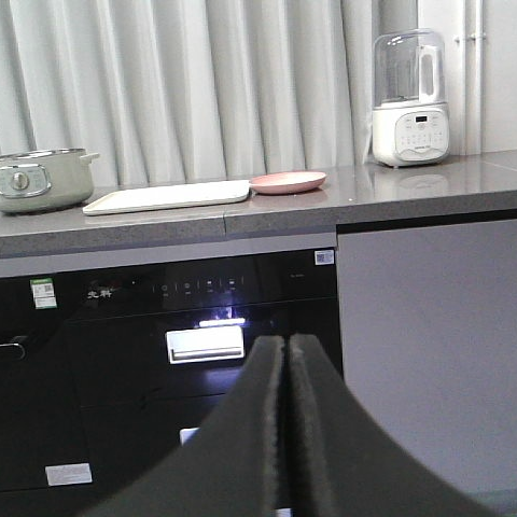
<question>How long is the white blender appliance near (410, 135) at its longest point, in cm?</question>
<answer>35.8 centimetres.</answer>
